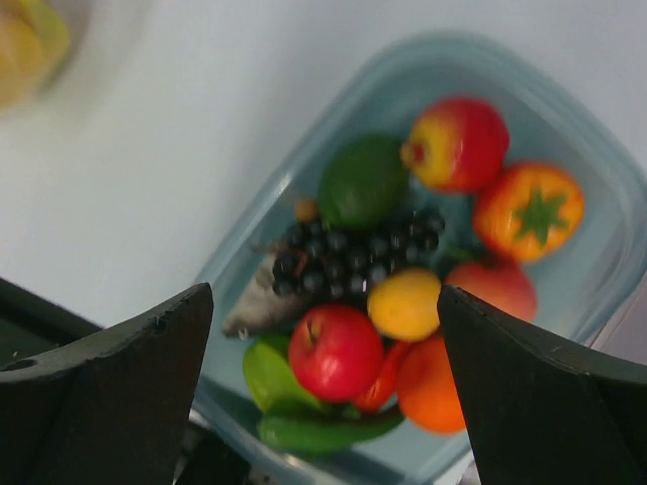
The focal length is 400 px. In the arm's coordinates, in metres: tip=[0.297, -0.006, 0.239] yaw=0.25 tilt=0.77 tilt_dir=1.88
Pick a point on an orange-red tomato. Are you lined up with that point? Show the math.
Orange-red tomato: at (529, 212)
Spot straight below the gripper: (339, 242)
Error right in the picture ≈ 0.139 m
Error up in the picture ≈ 0.022 m
Picture right, in the arm's axes = (cos(yaw), sin(yaw)) = (cos(0.25), sin(0.25)) = (0.969, 0.247)
Picture up, in the arm's axes = (-sin(yaw), cos(yaw)) = (-0.247, 0.969)
Move = error right × picture right + error up × picture up = 0.139 × (0.969, 0.247) + 0.022 × (-0.247, 0.969) = (0.129, 0.056) m
Target = tip + move = (0.297, -0.006) + (0.129, 0.056) = (0.426, 0.050) m
Distance to move = √(0.129² + 0.056²) = 0.141 m
Lined up (within 0.02 m)? 0.141 ≥ 0.02, so no
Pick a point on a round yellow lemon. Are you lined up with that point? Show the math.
Round yellow lemon: at (402, 310)
Spot straight below the gripper: (339, 242)
Error right in the picture ≈ 0.049 m
Error up in the picture ≈ -0.053 m
Picture right, in the arm's axes = (cos(yaw), sin(yaw)) = (cos(0.25), sin(0.25)) = (0.969, 0.247)
Picture up, in the arm's axes = (-sin(yaw), cos(yaw)) = (-0.247, 0.969)
Move = error right × picture right + error up × picture up = 0.049 × (0.969, 0.247) + (-0.053) × (-0.247, 0.969) = (0.061, -0.039) m
Target = tip + move = (0.297, -0.006) + (0.061, -0.039) = (0.358, -0.045) m
Distance to move = √(0.061² + (-0.039)²) = 0.072 m
Lined up (within 0.02 m)? 0.072 ≥ 0.02, so no
